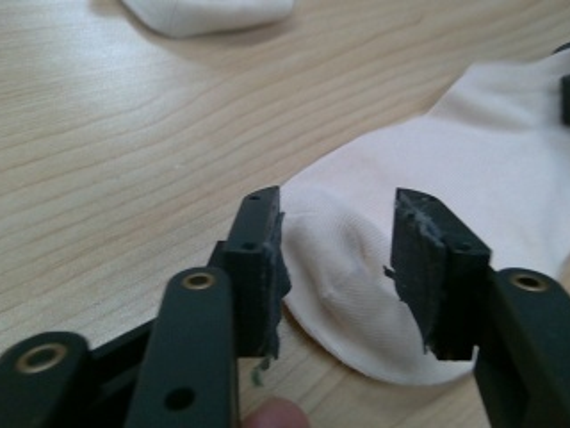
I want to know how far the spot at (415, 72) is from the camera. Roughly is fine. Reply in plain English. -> Measured from the camera, the spot at (415, 72) is 19 cm away.
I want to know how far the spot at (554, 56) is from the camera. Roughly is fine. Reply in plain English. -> Measured from the camera, the spot at (554, 56) is 18 cm away.
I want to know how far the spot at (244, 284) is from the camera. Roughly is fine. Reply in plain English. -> Measured from the camera, the spot at (244, 284) is 7 cm away.
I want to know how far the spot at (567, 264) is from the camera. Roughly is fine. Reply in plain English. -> Measured from the camera, the spot at (567, 264) is 14 cm away.
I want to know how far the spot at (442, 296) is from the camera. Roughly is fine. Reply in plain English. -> Measured from the camera, the spot at (442, 296) is 7 cm away.
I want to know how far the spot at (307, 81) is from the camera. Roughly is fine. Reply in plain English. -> Measured from the camera, the spot at (307, 81) is 17 cm away.
